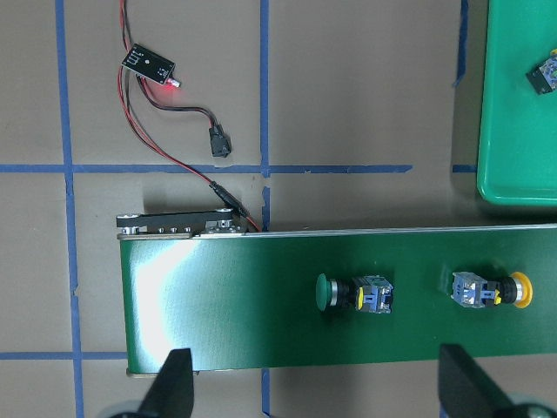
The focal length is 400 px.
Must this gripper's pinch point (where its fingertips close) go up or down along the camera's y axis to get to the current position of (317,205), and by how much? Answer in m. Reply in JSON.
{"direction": "up", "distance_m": 0.063}

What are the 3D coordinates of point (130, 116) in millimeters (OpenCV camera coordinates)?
(-180, -114, 486)

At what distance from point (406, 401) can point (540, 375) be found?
0.617 feet

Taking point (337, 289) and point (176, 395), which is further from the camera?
point (337, 289)

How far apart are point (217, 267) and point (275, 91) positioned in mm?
223

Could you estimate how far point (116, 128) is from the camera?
48.9 cm

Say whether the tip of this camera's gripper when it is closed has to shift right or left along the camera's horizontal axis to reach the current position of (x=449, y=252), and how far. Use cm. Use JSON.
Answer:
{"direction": "right", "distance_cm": 17.5}

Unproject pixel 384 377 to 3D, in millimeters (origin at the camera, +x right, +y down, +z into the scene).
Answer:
(137, 222, 537)

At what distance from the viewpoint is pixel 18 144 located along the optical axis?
1.594ft

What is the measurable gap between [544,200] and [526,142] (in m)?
0.077

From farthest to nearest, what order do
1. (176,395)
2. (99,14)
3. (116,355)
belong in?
(116,355) > (99,14) > (176,395)

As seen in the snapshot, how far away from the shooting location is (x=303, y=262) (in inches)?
17.31

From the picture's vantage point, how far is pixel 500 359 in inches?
21.28

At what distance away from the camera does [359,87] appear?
1.631ft

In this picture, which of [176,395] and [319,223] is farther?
[319,223]

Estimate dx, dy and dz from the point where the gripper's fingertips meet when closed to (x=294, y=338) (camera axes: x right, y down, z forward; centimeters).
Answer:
(0.3, 8.4, 28.7)

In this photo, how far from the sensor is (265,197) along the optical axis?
0.506 metres

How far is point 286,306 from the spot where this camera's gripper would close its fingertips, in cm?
28.7

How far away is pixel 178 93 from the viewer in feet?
1.601

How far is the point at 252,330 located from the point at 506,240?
0.300m

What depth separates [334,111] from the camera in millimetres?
499

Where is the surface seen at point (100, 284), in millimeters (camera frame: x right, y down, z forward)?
(-227, 93, 508)

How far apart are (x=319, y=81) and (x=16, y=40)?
0.363 meters

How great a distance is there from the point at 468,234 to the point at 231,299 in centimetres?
27.2

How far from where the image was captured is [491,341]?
1.507 feet

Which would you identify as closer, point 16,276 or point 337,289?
point 337,289

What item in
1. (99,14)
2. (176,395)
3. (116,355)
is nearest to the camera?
(176,395)
